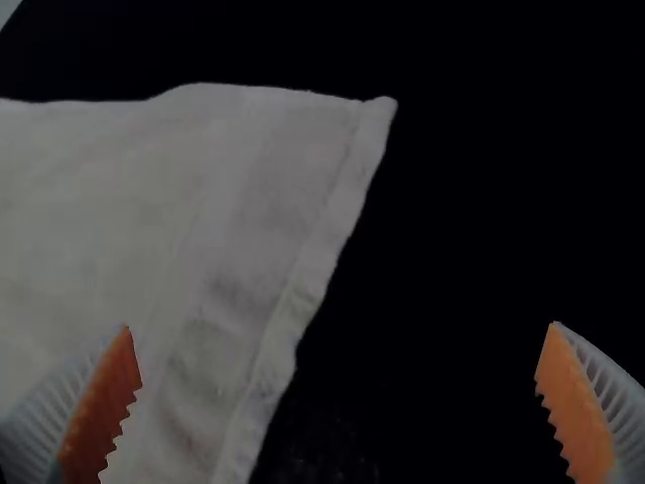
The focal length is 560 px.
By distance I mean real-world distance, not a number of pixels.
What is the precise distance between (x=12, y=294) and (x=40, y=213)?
6.0cm

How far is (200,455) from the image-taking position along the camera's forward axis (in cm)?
22.9

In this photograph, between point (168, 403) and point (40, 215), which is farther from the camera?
point (40, 215)

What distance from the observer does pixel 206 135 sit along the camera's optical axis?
0.301m

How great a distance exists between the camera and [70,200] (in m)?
0.327

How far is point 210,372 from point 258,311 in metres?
0.036

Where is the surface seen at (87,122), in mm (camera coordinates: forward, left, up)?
(354, 174, 93)

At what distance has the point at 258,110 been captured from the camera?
0.295 metres

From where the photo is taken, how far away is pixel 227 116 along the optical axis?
0.988 ft

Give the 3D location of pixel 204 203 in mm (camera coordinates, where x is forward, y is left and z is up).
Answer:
(283, 65, 25)

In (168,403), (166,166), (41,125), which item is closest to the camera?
(168,403)

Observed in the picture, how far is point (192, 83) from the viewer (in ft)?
1.076

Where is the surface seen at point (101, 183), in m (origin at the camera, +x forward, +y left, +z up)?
(0.321, 0.143, 0.044)

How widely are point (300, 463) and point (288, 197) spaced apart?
0.124 meters

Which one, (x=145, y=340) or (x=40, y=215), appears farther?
(x=40, y=215)

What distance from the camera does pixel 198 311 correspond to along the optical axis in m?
0.259

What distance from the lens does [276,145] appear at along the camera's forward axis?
28.0cm

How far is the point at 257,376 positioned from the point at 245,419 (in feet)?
0.066

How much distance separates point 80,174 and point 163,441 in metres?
0.190

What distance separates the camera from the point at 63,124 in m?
0.365

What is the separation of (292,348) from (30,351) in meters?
0.178

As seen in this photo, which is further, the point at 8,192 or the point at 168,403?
the point at 8,192

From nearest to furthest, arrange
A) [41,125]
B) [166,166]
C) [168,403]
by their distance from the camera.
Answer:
[168,403] < [166,166] < [41,125]
